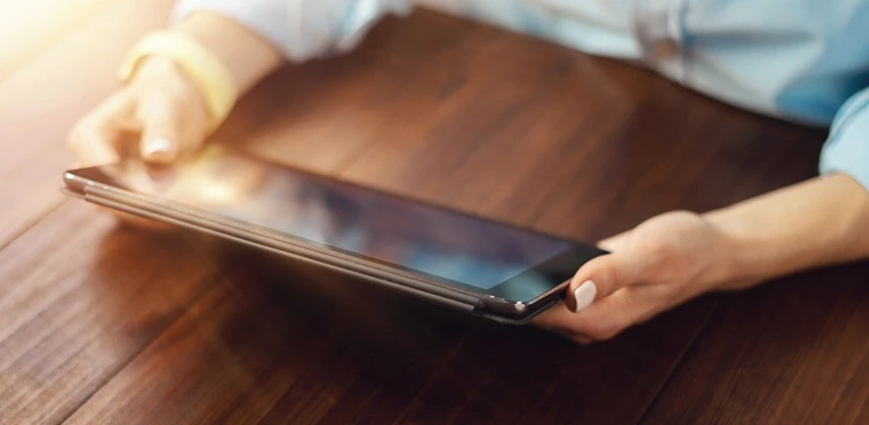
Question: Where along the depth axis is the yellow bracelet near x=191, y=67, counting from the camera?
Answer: 0.680 metres.

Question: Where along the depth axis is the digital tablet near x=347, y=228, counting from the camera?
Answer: 0.551 metres.

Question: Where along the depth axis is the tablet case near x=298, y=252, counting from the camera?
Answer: 0.513 metres.

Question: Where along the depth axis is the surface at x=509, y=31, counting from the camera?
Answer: 0.761 metres.

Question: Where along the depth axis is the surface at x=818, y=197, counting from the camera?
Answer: 0.608 metres.

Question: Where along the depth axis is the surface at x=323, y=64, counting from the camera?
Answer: 0.748 metres.

